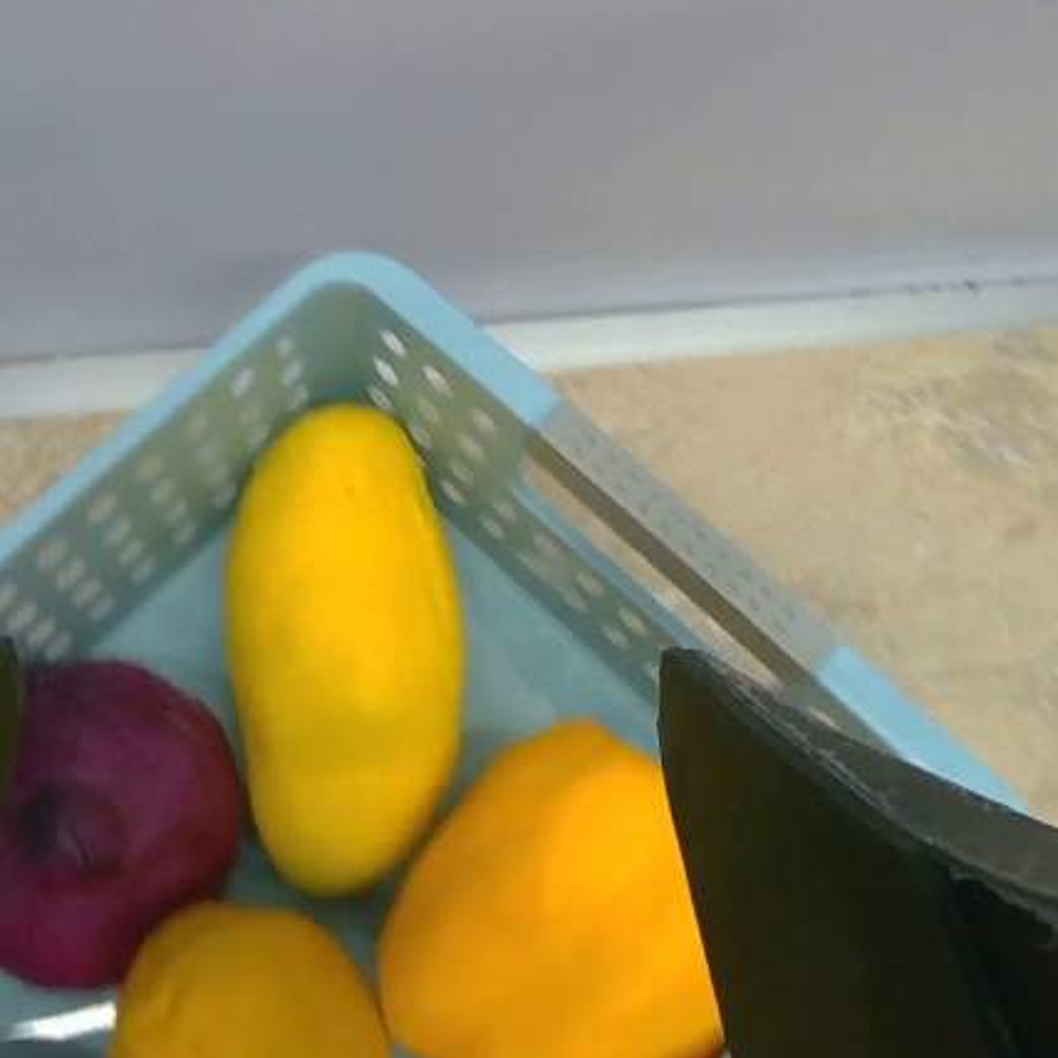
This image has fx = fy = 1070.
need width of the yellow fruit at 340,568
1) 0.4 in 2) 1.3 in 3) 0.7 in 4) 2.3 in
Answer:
4
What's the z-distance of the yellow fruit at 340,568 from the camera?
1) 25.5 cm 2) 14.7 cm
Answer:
1
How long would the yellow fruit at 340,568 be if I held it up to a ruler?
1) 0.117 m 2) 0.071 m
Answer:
1
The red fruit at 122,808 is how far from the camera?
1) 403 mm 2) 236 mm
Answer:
2
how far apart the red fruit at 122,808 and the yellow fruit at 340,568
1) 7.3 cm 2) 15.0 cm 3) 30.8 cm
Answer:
1
